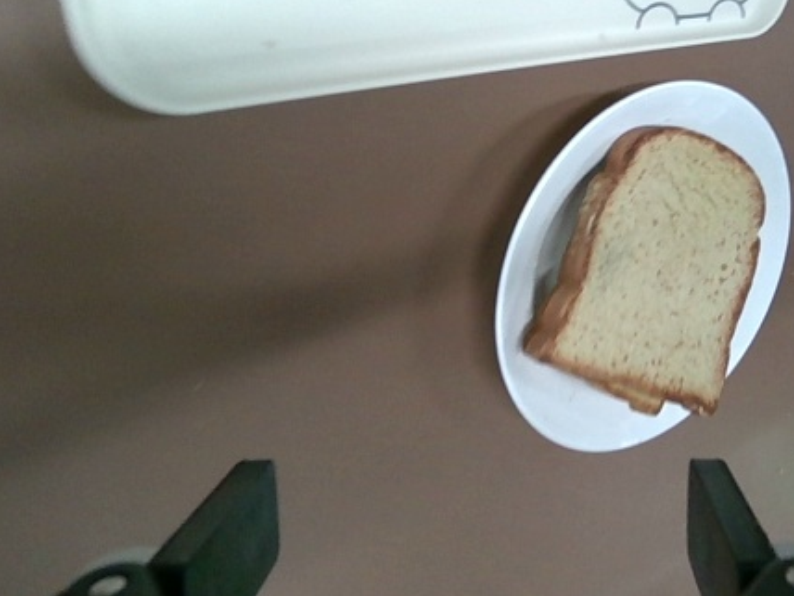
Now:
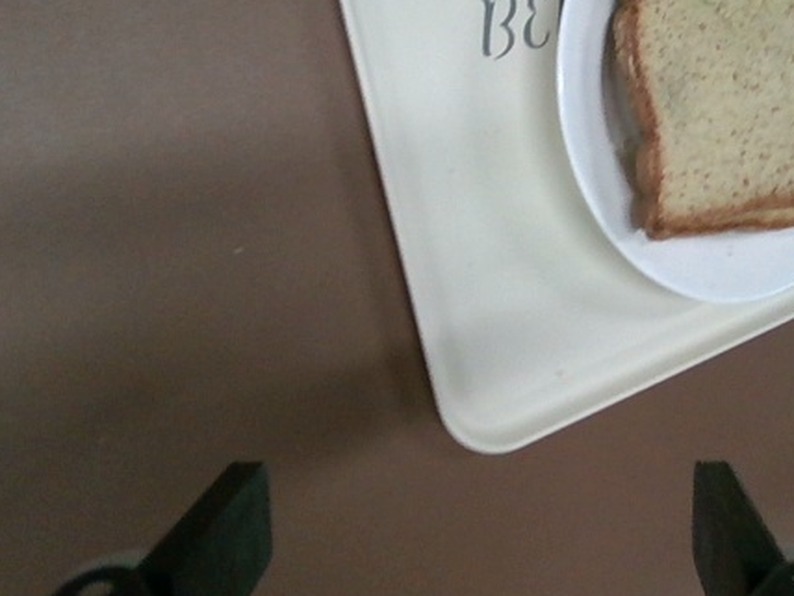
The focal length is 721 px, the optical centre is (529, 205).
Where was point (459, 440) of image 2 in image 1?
[98, 85]
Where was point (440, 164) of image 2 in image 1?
out of view
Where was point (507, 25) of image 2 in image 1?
out of view
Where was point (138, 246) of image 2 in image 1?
out of view
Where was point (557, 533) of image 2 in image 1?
[243, 243]
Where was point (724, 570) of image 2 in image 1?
on the gripper
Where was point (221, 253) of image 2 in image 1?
out of view
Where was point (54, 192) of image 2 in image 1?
out of view
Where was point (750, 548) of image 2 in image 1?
on the gripper
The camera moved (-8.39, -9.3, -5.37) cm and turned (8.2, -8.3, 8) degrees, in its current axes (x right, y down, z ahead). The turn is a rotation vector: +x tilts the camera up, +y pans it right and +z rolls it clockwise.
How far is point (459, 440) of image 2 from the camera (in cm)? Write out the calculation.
In image 1: (98, 85)
Lens distortion: small
Without the rotation = (98, 85) rotated by (-8.2, 8.3, -8) degrees = (227, 243)
Parallax in x = 227 - 459 = -232 px
Pixels from centre = 227 - 529 = -302 px
Depth = (focal length · move right - pixels from centre · move ahead) / parallax = (721 · (-8.39) - (-302) · (-5.37)) / (-232) = (-6049.19 - 1621.74) / (-232) = -7670.93 / (-232) = 33.1 cm
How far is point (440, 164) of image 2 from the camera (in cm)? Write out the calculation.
In image 1: out of view, so can't triangulate
Estimated depth ≈ 32.3 cm
